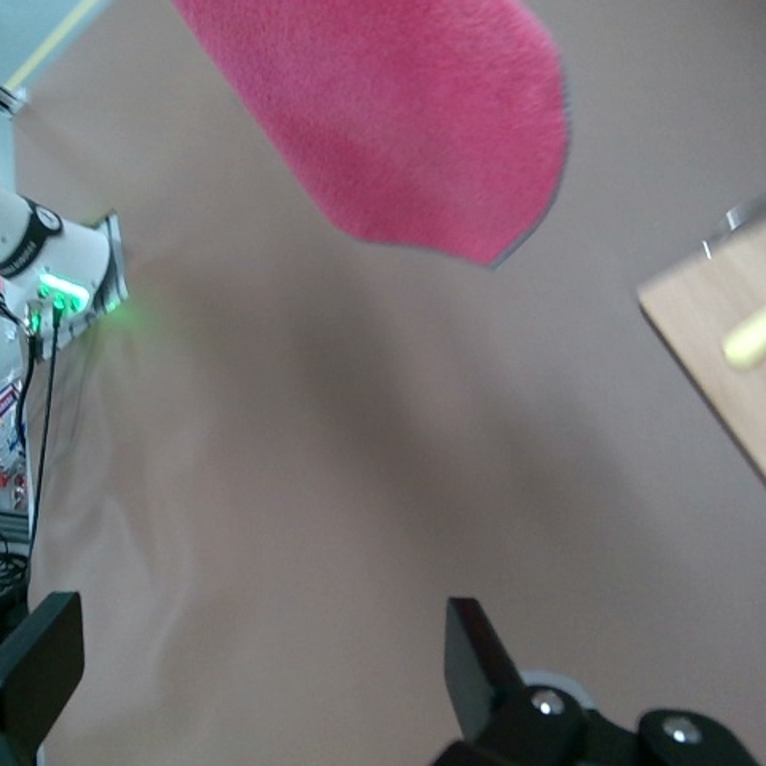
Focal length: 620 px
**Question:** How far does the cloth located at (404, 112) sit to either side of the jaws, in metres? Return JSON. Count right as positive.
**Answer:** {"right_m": 0.033}

